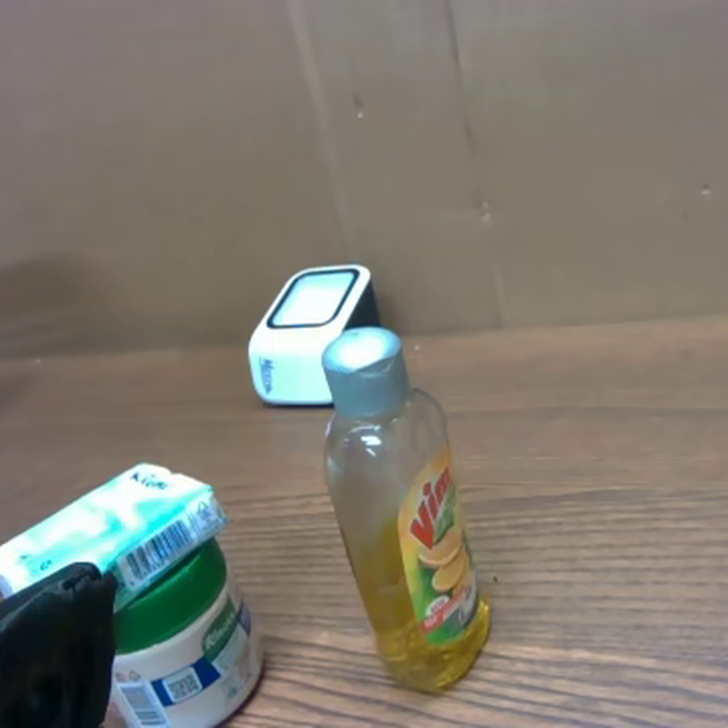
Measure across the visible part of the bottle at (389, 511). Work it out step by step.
Physical size ≈ 4.9 cm
Endpoints: (338, 523), (455, 496)
Size in pixels = √((455 − 338)² + (523 − 496)²) = 120 px
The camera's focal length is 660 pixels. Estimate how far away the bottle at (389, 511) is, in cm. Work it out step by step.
Distance from the camera = focal length × physical size ÷ size in pixels = 660 × 4.9 ÷ 120 = 27.0 cm
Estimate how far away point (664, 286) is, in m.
0.592
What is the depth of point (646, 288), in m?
0.596
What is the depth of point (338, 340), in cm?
25.1
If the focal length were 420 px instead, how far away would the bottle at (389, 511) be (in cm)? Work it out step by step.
Distance from the camera = focal length × physical size ÷ size in pixels = 420 × 4.9 ÷ 120 = 17.1 cm
